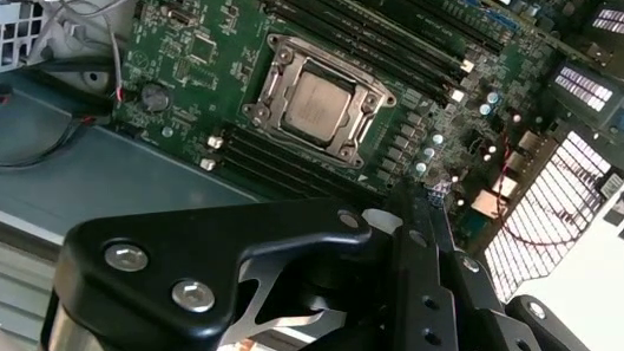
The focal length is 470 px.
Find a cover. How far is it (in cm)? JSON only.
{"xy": [274, 75], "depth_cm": 34.1}
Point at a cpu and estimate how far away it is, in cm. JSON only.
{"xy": [317, 103], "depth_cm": 34.9}
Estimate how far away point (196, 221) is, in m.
0.089
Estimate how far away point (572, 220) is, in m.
0.258
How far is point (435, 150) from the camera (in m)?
0.370
